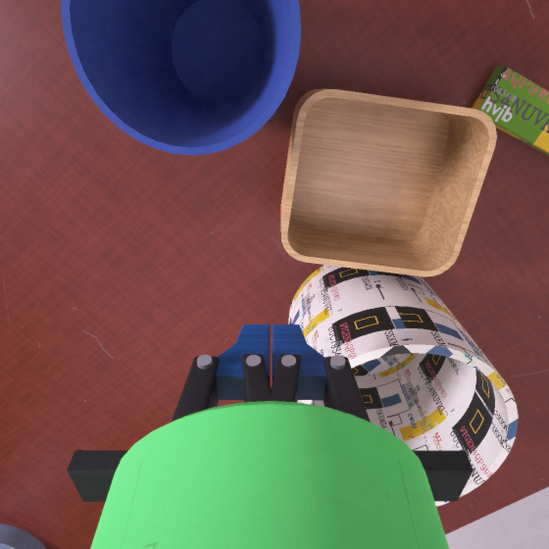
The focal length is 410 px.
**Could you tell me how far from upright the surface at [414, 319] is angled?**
0°

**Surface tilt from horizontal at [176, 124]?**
82°

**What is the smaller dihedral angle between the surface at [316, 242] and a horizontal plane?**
90°

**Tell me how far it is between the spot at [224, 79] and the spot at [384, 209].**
12.6 cm

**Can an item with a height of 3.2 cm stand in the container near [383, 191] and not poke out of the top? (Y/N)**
Y

